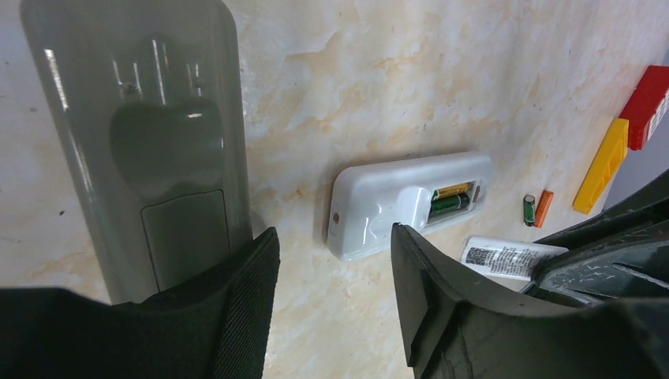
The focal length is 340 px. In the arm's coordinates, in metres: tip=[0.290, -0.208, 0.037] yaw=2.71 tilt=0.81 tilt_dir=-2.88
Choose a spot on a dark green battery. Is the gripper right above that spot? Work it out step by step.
Dark green battery: at (528, 200)
Going straight down, the gripper lands at: (309, 214)
Offset right in the image ≈ 0.262 m
Offset up in the image ≈ -0.063 m, ignoring height (the point only appears above the landing spot because of the viewpoint)
Image right, in the arm's axes = (cos(yaw), sin(yaw)) = (cos(2.71), sin(2.71)) = (-0.908, 0.418)
Image up, in the arm's axes = (-sin(yaw), cos(yaw)) = (-0.418, -0.908)
Move = offset right × image right + offset up × image up = 0.262 × (-0.908, 0.418) + (-0.063) × (-0.418, -0.908) = (-0.212, 0.167) m
Goal = tip + move = (0.290, -0.208) + (-0.212, 0.167) = (0.078, -0.041) m
Distance to move = √((-0.212)² + 0.167²) = 0.270 m
Lined up (within 0.02 m)? 0.270 ≥ 0.02, so no
